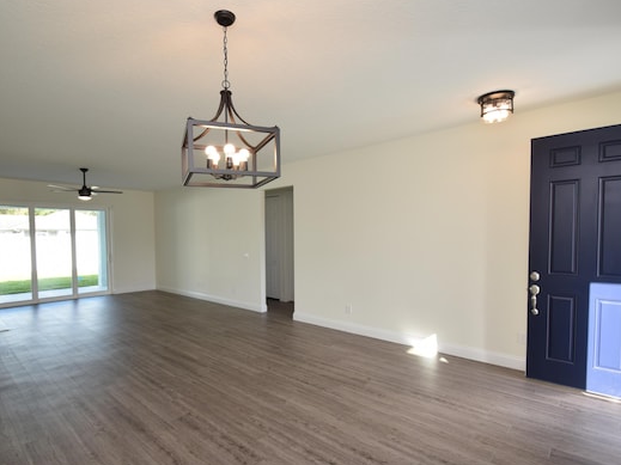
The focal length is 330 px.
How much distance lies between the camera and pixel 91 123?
3385 mm

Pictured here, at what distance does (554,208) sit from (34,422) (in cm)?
490

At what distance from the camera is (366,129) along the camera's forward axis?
156 inches

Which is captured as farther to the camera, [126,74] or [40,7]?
[126,74]

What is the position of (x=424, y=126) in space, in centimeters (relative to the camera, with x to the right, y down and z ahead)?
(128, -121, 393)

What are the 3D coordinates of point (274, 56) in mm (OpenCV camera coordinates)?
(-250, -1185, 2248)

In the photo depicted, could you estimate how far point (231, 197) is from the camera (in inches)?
263

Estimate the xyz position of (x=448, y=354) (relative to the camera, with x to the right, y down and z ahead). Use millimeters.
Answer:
(1624, 1459, 4066)

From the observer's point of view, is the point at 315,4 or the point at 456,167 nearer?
the point at 315,4

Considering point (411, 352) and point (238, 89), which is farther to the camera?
point (411, 352)

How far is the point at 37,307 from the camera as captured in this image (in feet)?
21.0

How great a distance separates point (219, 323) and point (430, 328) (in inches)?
128

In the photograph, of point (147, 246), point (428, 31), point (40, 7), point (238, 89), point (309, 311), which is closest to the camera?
point (40, 7)

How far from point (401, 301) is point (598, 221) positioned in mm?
2138

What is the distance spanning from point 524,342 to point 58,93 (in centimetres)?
500

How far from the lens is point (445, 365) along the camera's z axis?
12.3ft

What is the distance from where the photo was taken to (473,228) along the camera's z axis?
3914 millimetres

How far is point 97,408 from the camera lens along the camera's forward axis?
2677mm

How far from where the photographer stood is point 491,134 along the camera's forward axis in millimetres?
3792

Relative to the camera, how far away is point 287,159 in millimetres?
5416

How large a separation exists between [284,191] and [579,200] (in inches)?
200

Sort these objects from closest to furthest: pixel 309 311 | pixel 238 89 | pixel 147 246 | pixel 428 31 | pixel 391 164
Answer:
pixel 428 31 < pixel 238 89 < pixel 391 164 < pixel 309 311 < pixel 147 246

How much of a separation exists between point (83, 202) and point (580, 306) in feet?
30.1
